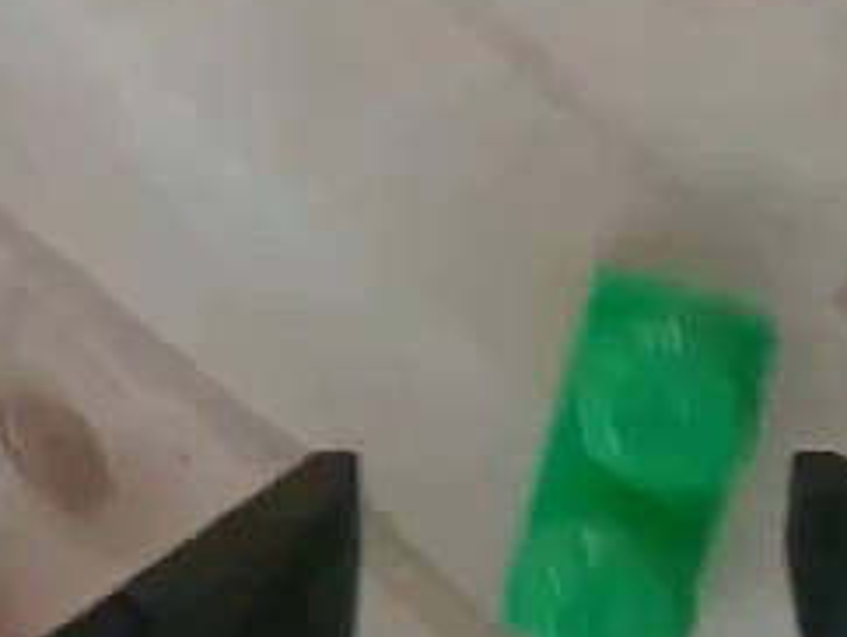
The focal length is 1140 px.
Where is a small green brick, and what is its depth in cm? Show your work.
Position in the image: (635, 477)
Edge pixels: (541, 455), (726, 509)
Apparent size = sqrt((726 - 541)**2 + (509 - 455)**2) = 193 px
Actual size ~ 2.9 cm
Depth = focal length * actual size / apparent size = 1140 * 2.9 / 193 = 17.1 cm
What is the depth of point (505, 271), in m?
0.201
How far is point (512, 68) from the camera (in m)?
0.196
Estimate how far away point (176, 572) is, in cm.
7.8
